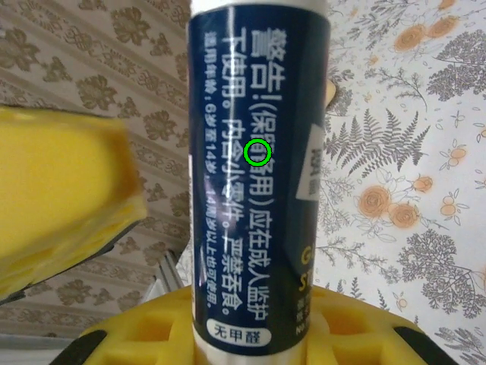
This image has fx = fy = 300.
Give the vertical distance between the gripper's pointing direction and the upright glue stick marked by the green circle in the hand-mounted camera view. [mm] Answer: 57 up
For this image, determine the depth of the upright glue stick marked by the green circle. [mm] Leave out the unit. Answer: 44
